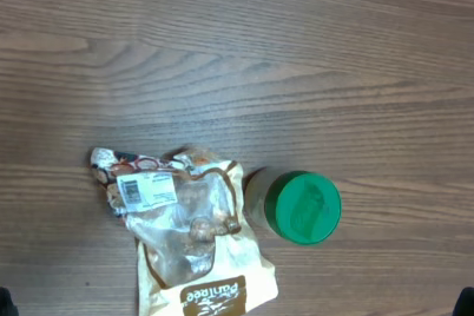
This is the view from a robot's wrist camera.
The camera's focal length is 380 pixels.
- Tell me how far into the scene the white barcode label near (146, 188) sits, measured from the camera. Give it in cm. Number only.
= 34.6
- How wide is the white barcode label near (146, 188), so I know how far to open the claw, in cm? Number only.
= 3.6
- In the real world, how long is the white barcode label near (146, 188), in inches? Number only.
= 2.0
